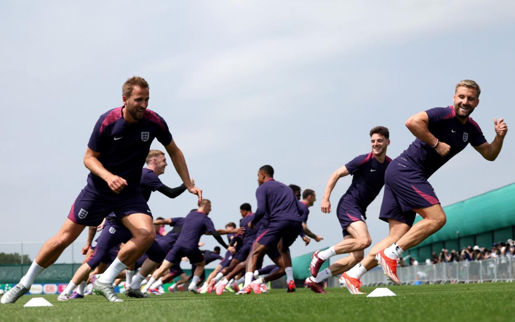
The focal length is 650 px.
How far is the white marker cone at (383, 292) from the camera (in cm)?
650.8
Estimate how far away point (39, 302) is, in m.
6.996
